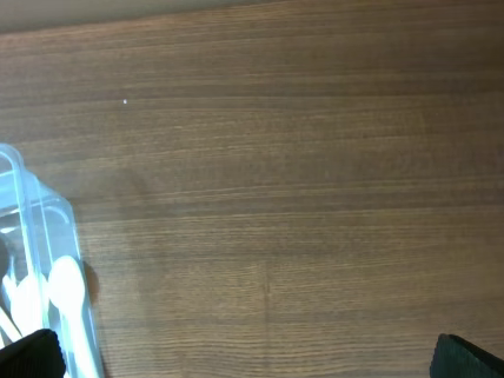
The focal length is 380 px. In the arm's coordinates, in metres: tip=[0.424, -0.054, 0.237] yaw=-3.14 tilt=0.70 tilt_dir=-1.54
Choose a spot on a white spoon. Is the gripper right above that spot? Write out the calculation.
White spoon: at (65, 278)
Where the gripper would land: (252, 327)
Error right in the picture ≈ -0.169 m
Error up in the picture ≈ 0.040 m
Picture right, in the arm's axes = (cos(yaw), sin(yaw)) = (cos(-3.14), sin(-3.14)) = (-1.000, -0.002)
Picture up, in the arm's axes = (-sin(yaw), cos(yaw)) = (0.002, -1.000)
Move = error right × picture right + error up × picture up = -0.169 × (-1.000, -0.002) + 0.040 × (0.002, -1.000) = (0.169, -0.040) m
New position = tip + move = (0.424, -0.054) + (0.169, -0.040) = (0.593, -0.094) m
Distance to move = √(0.169² + (-0.040)²) = 0.174 m
Lined up (within 0.02 m)? 0.174 ≥ 0.02, so no
